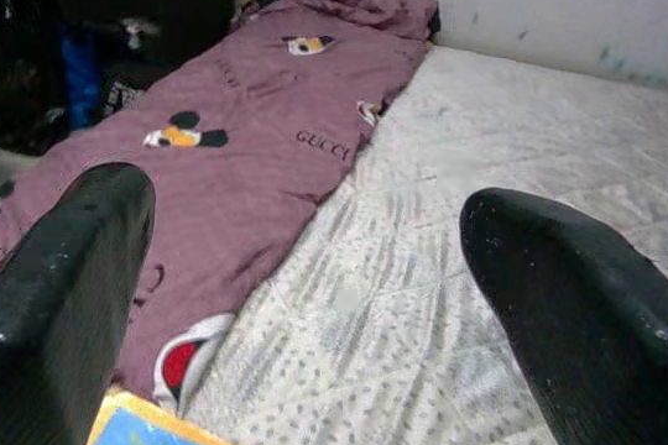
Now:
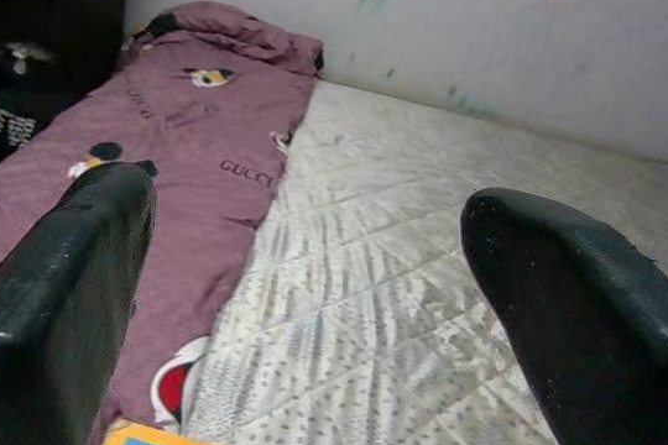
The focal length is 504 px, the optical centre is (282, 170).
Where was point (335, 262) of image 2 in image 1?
[403, 247]
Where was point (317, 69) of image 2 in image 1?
[431, 33]
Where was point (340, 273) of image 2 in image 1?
[406, 260]
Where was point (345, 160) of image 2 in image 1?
[446, 133]
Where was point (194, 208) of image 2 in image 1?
[255, 179]
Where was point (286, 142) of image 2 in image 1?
[377, 113]
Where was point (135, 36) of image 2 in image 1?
[243, 7]
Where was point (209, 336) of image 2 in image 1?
[235, 314]
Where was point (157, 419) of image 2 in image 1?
[155, 392]
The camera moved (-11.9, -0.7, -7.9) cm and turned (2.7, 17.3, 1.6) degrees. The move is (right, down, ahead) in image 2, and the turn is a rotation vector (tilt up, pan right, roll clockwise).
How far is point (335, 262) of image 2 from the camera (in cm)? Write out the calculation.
In image 1: (403, 247)
Lens distortion: small
With the camera's turn undone = (403, 247) rotated by (-2.7, -17.3, -1.6) degrees = (251, 268)
Shift in x = 251 − 335 = -84 px
Pixels from centre = 251 − 282 = -31 px
Depth = (focal length × move right − pixels from centre × move ahead) / shift = (504 × (-11.9) − (-31) × (-7.9)) / (-84) = (-5997.6 − 244.9) / (-84) = -6242.5 / (-84) = 74.3 cm
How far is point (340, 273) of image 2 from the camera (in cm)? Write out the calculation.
In image 1: (406, 260)
Lens distortion: small
With the camera's turn undone = (406, 260) rotated by (-2.7, -17.3, -1.6) degrees = (255, 281)
Shift in x = 255 − 340 = -85 px
Pixels from centre = 255 − 282 = -27 px
Depth = (focal length × move right − pixels from centre × move ahead) / shift = (504 × (-11.9) − (-27) × (-7.9)) / (-85) = (-5997.6 − 213.3) / (-85) = -6210.9 / (-85) = 73.1 cm
